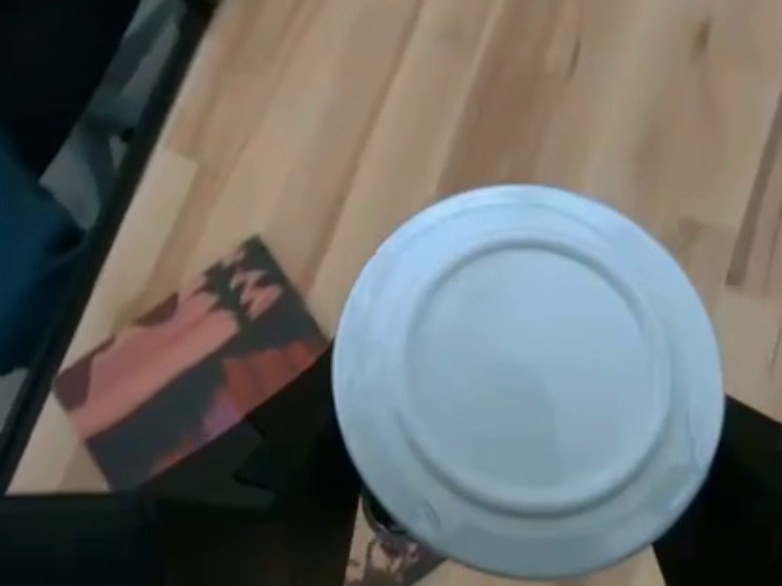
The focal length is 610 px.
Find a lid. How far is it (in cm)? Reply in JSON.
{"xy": [526, 369], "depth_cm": 6.6}
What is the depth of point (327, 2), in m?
0.407
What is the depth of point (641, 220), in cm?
34.8
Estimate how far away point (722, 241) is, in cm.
33.8
